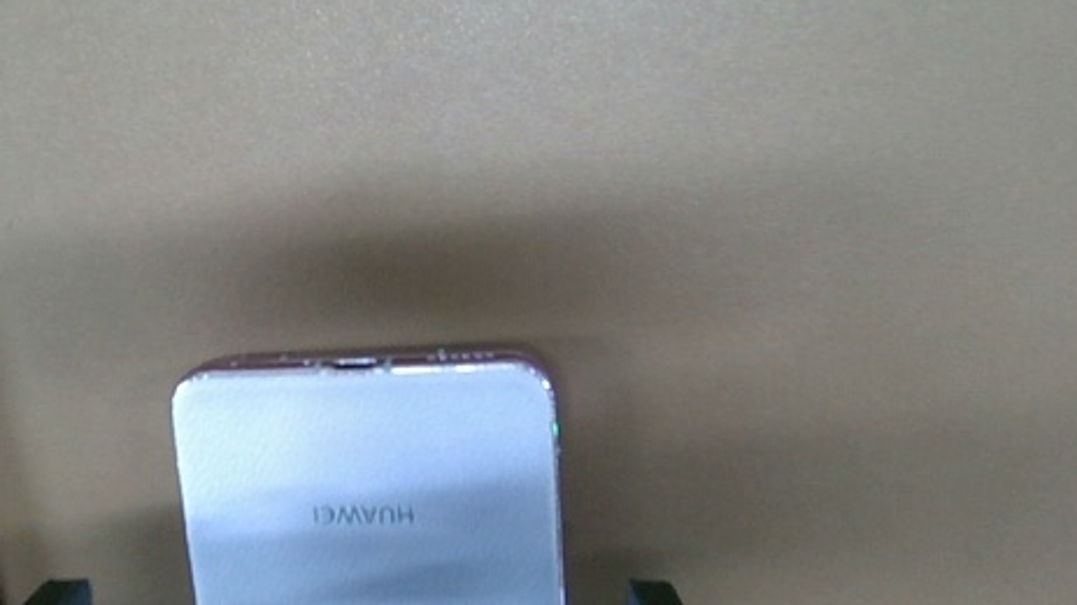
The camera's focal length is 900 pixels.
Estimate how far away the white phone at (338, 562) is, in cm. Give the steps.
Actual size: about 7.1 cm
Edge pixels: (193, 568), (558, 553)
Apparent size = sqrt((558 - 193)^2 + (568 - 553)^2) = 365 px
Depth = focal length * actual size / apparent size = 900 * 7.1 / 365 = 17.5 cm
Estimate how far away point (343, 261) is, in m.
0.179
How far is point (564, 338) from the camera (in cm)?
17.8
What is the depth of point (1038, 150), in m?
0.165
